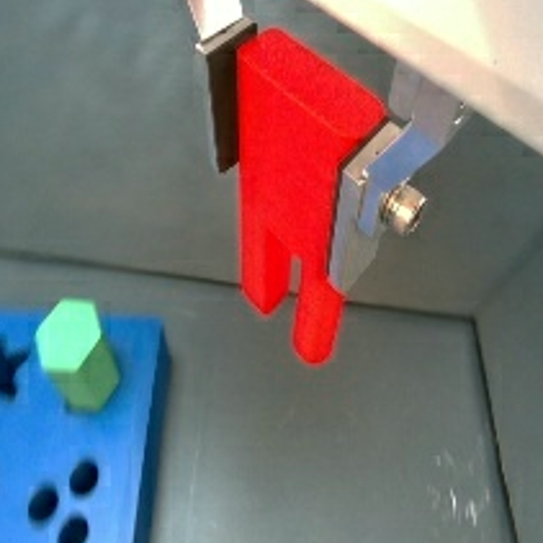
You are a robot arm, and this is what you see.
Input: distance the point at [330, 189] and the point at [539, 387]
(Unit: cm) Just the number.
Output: 30.1
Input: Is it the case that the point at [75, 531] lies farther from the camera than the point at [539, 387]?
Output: no
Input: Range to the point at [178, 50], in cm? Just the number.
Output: 35.6
